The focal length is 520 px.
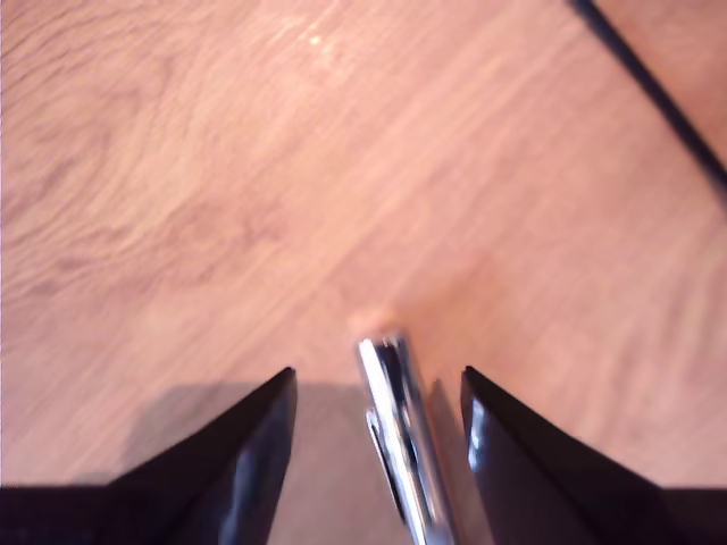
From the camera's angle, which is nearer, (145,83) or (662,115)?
(145,83)

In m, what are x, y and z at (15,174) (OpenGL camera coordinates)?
(-0.101, 0.028, -0.147)

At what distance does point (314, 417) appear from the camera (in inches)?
6.49

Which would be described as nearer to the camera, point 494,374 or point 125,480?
point 125,480

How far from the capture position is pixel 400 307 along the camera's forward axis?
165mm

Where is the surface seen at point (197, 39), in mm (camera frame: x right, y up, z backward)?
(-50, 68, -150)

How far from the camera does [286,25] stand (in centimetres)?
15.2

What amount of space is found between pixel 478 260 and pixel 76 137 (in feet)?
0.410

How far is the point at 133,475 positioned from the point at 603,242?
0.495ft

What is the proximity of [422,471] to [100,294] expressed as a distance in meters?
0.111

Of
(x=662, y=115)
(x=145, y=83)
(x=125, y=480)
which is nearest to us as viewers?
(x=125, y=480)

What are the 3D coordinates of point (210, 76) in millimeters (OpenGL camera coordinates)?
(-47, 57, -151)

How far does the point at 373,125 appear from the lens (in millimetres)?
158

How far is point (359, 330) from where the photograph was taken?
16.4cm

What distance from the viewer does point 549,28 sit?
16.2 centimetres

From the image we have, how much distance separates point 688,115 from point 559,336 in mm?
84

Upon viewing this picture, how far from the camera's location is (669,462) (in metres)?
0.183

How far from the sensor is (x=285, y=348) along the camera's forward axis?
16.2 centimetres

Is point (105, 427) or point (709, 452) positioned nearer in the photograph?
point (105, 427)

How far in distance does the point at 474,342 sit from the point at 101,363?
0.378 feet

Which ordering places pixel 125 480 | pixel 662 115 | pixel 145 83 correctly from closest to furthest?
pixel 125 480, pixel 145 83, pixel 662 115

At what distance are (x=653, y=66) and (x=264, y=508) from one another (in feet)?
0.566

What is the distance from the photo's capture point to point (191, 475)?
0.267 ft
